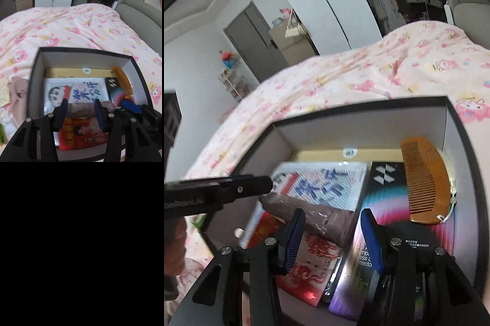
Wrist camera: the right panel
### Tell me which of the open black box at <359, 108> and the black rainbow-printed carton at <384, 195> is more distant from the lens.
the open black box

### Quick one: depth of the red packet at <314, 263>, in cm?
~13 centimeters

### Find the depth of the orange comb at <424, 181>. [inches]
~5 inches

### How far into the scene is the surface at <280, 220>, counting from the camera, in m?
~0.19 meters

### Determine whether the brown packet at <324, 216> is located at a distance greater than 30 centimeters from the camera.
no

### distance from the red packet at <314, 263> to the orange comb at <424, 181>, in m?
~0.14 meters

